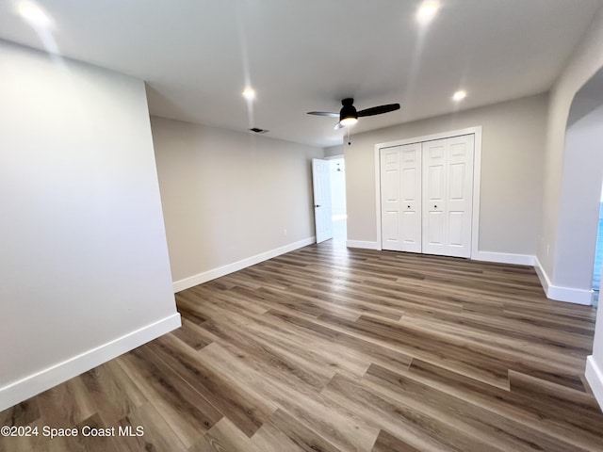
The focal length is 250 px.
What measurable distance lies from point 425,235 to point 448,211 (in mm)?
608

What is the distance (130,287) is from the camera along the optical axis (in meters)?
2.35

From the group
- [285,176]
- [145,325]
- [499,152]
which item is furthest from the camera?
[285,176]

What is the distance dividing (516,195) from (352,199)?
9.02ft

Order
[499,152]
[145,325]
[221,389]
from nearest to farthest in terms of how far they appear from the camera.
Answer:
[221,389], [145,325], [499,152]

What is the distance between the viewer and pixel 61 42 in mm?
1781

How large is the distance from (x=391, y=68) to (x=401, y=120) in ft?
7.19

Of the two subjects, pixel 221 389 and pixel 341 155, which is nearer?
pixel 221 389

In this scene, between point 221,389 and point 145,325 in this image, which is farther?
point 145,325

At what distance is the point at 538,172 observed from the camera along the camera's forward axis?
362 cm

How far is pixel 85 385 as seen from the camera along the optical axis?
194cm

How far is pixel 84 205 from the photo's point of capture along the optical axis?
207 centimetres

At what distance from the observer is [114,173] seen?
2.21 metres

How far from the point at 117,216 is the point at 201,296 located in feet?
5.48

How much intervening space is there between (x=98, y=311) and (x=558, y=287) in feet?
15.5

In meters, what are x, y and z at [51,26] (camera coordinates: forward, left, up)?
(1.62, 1.64, 1.31)

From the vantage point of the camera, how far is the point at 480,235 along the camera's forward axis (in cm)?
419

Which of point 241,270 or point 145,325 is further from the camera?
point 241,270

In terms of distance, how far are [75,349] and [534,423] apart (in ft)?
10.8

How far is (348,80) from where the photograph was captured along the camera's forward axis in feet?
8.77

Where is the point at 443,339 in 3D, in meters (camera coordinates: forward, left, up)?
(2.23, -1.28, -1.02)

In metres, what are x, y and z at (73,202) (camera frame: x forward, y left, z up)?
(2.02, 1.86, 0.19)

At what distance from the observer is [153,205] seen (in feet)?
8.08
